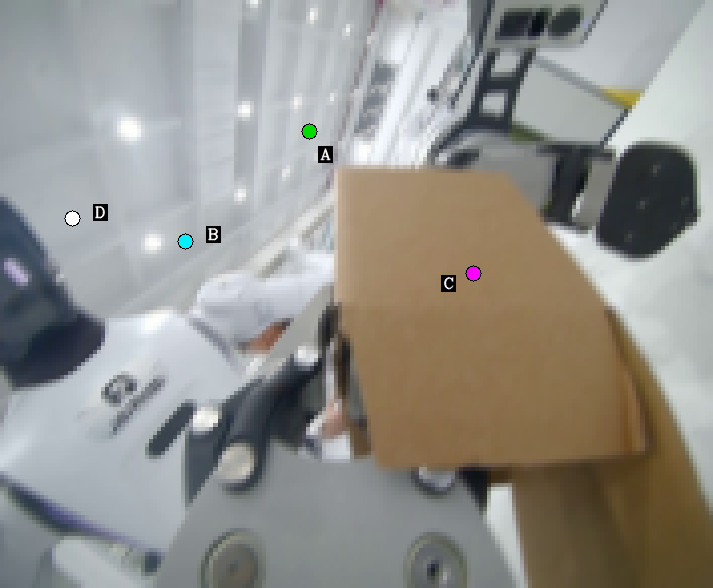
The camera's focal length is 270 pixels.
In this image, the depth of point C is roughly 8 cm.
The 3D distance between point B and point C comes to 543 cm.
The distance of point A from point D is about 443 cm.
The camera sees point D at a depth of 294 cm.
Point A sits 570 cm from the camera.
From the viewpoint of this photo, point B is 456 cm away.
